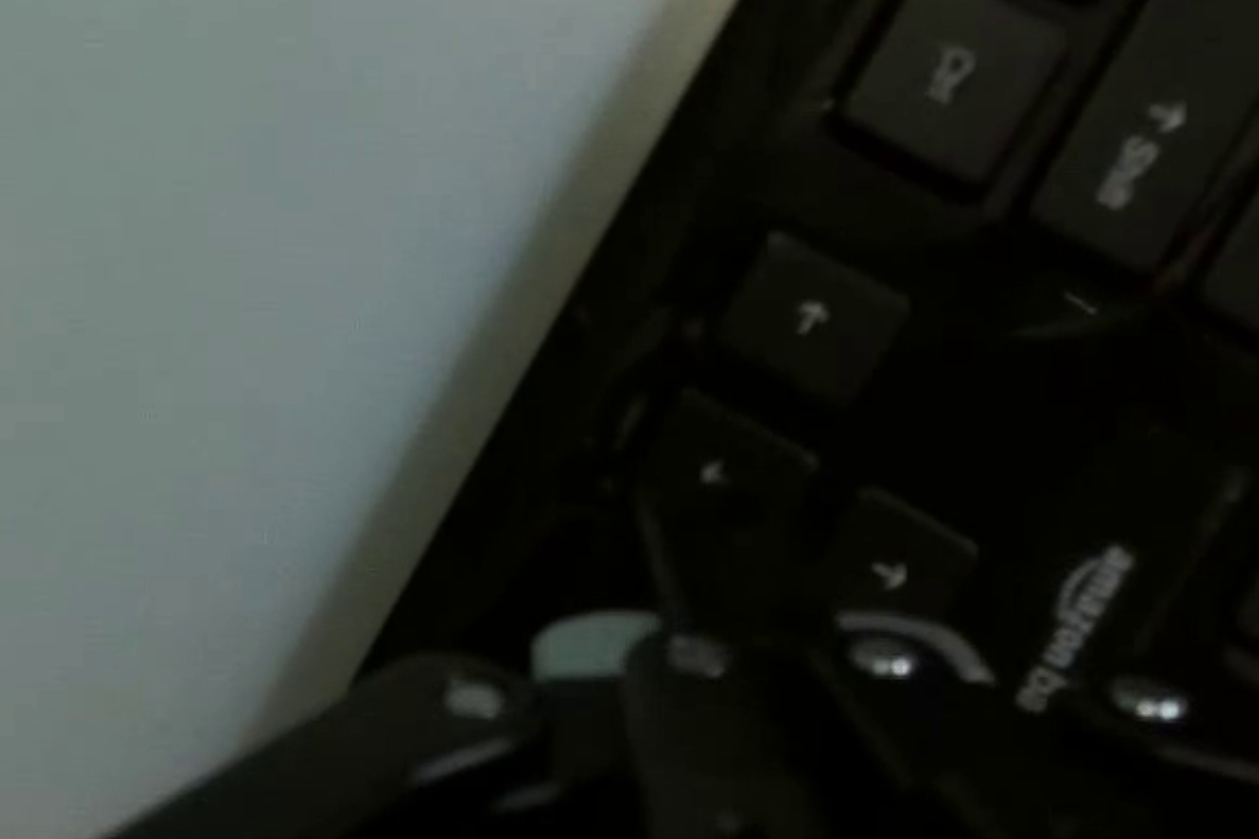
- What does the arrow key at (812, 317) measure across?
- 1.7 centimetres
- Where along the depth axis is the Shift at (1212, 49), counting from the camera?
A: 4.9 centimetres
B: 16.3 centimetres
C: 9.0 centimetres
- B
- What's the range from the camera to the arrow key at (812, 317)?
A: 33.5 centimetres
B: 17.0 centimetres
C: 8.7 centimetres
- B
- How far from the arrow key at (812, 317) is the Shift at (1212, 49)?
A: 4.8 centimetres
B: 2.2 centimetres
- A
